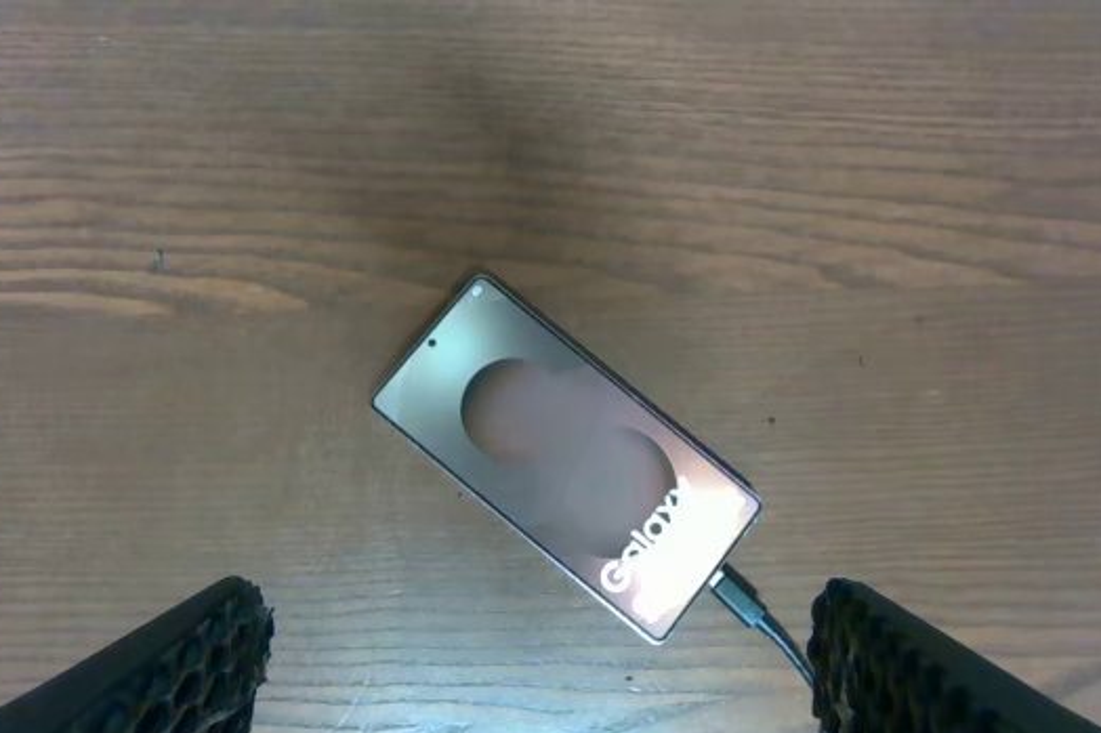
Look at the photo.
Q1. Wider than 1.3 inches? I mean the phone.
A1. yep

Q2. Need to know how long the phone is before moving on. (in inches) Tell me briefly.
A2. In the real world, the longest dimension of the phone is about 6.3 inches.

